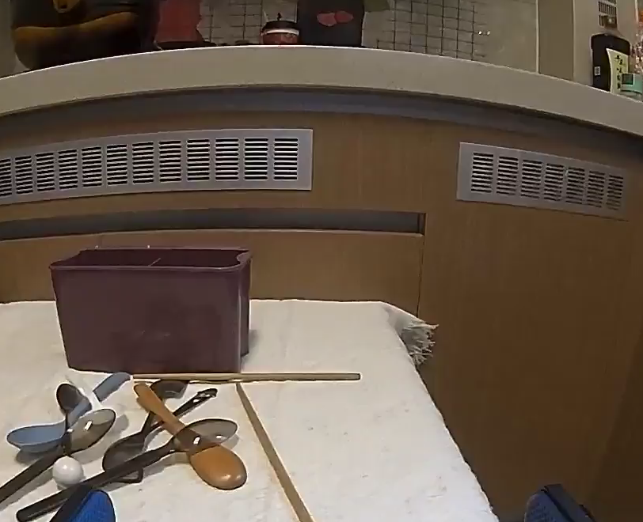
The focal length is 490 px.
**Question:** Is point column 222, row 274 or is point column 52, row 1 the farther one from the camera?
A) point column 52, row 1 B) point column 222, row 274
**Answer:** A

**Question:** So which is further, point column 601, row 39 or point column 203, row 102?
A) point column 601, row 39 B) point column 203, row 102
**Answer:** A

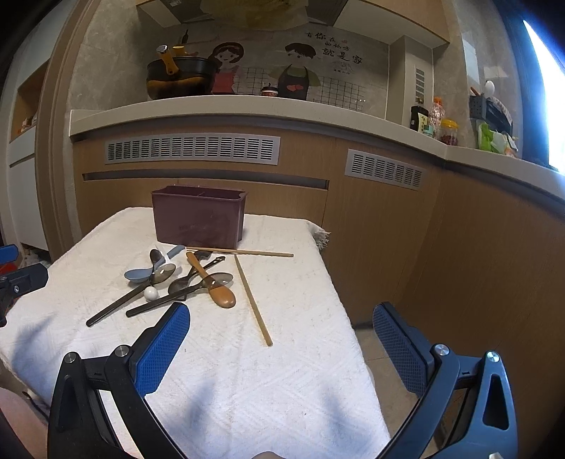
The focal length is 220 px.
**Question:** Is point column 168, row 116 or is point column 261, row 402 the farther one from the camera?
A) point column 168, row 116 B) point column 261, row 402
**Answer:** A

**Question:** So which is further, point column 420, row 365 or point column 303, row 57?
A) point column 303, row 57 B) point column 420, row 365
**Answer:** A

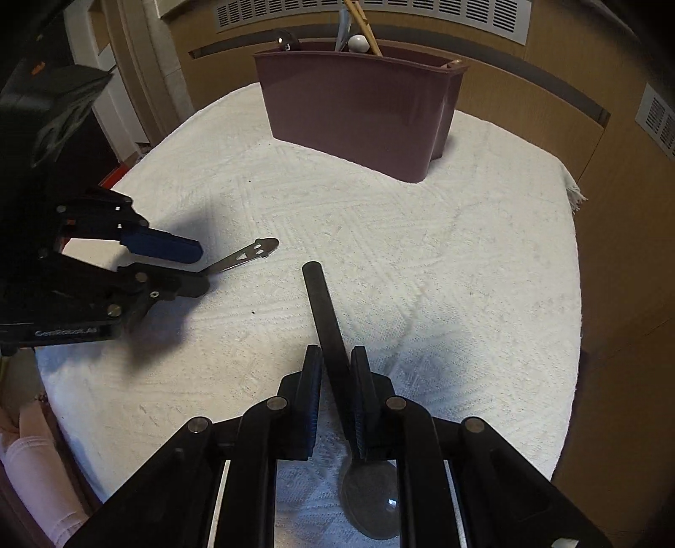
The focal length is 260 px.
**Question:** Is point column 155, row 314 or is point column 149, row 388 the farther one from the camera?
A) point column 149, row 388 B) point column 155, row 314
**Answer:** B

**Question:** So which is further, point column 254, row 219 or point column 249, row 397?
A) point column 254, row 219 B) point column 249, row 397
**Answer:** A

